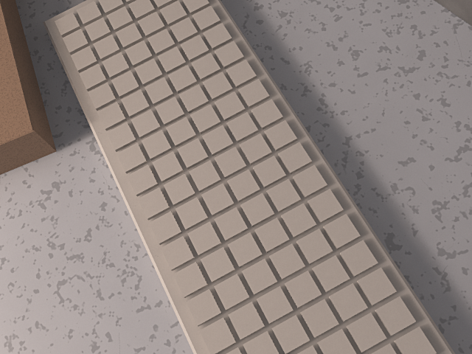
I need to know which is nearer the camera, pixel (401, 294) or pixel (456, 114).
pixel (401, 294)
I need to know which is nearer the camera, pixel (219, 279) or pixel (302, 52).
pixel (219, 279)
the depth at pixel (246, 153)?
approximately 35.2 centimeters
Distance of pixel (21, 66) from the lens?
approximately 39.3 centimeters
